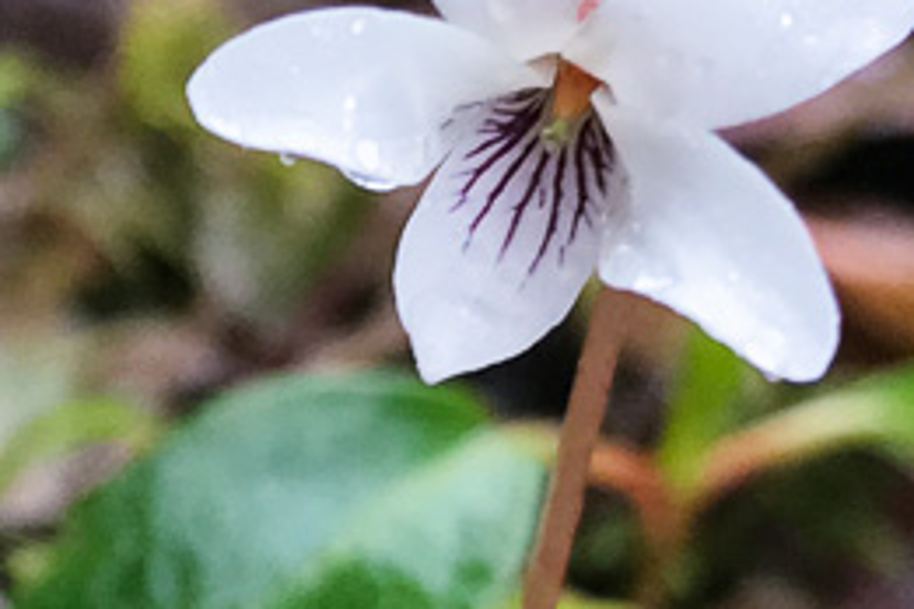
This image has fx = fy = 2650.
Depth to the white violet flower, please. 6.9 centimetres from the camera.
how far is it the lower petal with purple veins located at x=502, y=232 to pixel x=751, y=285 About 0.8 centimetres, straight-line.
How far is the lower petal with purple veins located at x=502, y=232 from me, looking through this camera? It's roughly 7.0 centimetres from the lens.
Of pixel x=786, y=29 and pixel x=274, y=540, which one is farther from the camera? It's pixel x=274, y=540.
